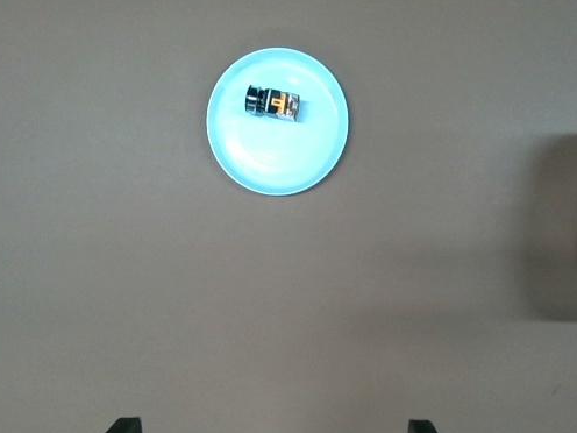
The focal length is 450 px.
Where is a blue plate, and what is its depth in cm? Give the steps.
Pixel: (275, 157)
Opposite edges: (278, 48), (278, 194)
Span in the image = 194 - 48 = 146 px
Real span ≈ 18.6 cm
Distance from the camera = focal length * real span / span in the image = 450 * 18.6 / 146 = 57.3 cm
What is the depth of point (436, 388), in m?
0.66
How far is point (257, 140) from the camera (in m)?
0.60
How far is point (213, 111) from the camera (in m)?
0.59
